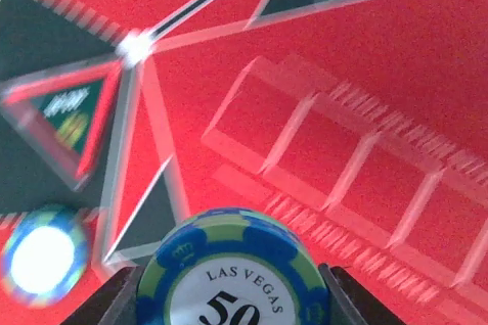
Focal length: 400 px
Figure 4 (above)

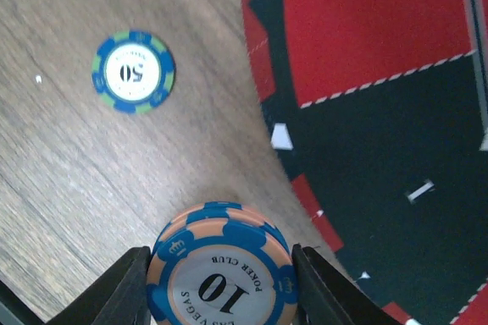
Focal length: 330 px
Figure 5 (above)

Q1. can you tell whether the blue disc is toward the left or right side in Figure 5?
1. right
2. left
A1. 2

